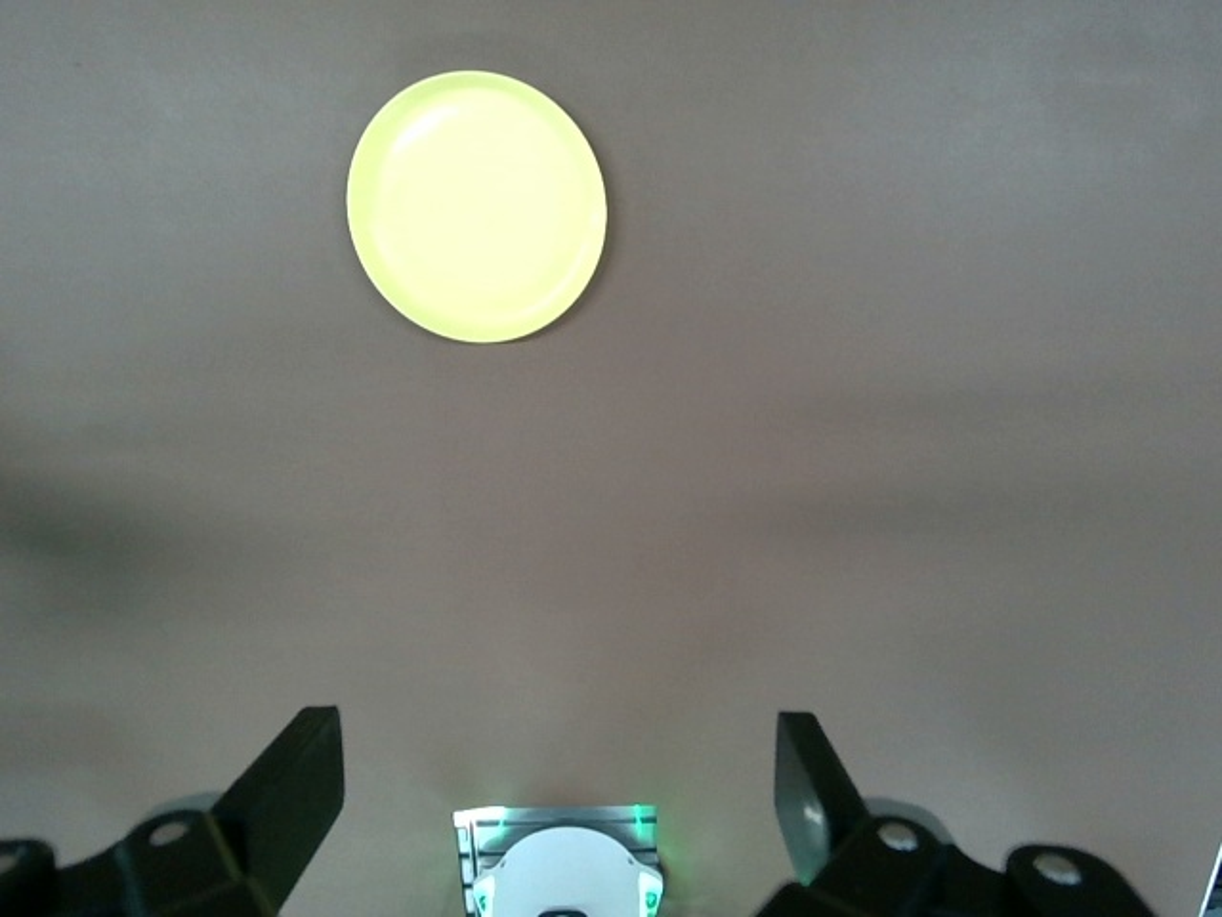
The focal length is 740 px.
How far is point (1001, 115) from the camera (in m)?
0.53
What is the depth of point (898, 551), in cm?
63.5
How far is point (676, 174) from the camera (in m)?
0.54
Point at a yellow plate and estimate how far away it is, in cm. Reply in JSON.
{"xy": [480, 205], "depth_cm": 54.0}
